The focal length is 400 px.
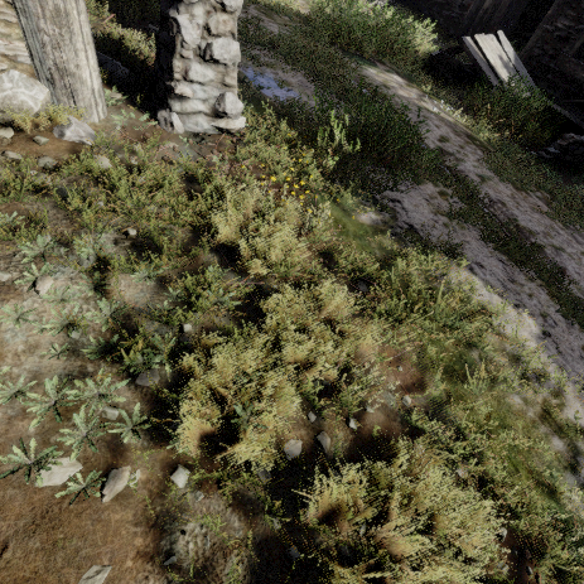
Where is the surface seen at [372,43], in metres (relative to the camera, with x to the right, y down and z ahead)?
(1.52, -4.59, 7.53)

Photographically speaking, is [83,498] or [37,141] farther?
[37,141]

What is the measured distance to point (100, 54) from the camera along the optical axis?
4.28 metres

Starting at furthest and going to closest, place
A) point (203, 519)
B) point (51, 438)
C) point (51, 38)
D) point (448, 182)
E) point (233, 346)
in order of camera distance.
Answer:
1. point (448, 182)
2. point (51, 38)
3. point (233, 346)
4. point (51, 438)
5. point (203, 519)

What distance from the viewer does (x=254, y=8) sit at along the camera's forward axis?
24.5ft

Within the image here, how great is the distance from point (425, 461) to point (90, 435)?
1.78 meters

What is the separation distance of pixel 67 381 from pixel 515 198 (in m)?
5.48

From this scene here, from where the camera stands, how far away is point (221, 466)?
2076mm

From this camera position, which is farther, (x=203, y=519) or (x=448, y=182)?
(x=448, y=182)

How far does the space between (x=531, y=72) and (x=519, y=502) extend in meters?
11.4

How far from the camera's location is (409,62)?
821cm

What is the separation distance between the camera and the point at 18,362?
2183 millimetres

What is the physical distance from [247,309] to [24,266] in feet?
4.42

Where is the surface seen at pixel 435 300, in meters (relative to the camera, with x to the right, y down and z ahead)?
(1.23, 0.08, 3.35)

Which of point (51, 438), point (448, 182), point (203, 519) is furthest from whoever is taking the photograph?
point (448, 182)

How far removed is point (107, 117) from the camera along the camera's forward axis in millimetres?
3890

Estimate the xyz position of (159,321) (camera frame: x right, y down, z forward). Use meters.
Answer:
(-0.80, 0.18, 2.54)

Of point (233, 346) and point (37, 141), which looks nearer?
point (233, 346)

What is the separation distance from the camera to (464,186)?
4955mm

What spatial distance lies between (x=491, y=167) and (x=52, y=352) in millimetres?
5741

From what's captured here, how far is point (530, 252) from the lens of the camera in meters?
4.43

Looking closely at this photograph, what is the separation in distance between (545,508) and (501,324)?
1.47 meters

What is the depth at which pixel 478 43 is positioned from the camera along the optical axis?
8508 millimetres
